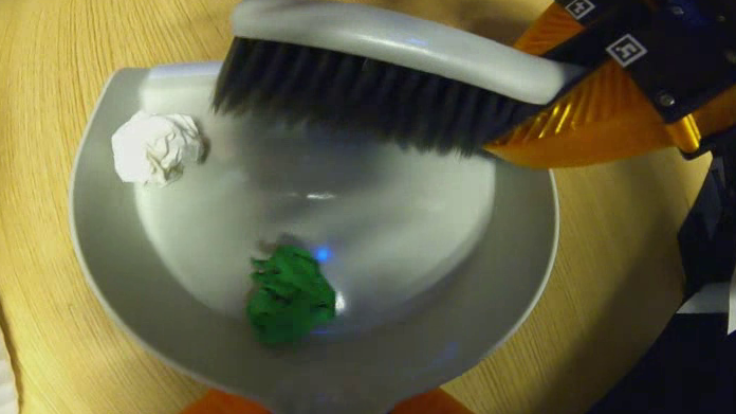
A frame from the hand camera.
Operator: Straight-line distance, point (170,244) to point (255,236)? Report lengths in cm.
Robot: 3.8 cm
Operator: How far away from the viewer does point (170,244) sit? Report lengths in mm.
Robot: 127 mm
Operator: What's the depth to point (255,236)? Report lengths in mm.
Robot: 138 mm
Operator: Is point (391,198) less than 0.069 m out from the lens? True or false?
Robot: false
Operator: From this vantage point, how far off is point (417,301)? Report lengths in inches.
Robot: 5.7 in
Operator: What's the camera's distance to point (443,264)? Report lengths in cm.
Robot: 15.0 cm
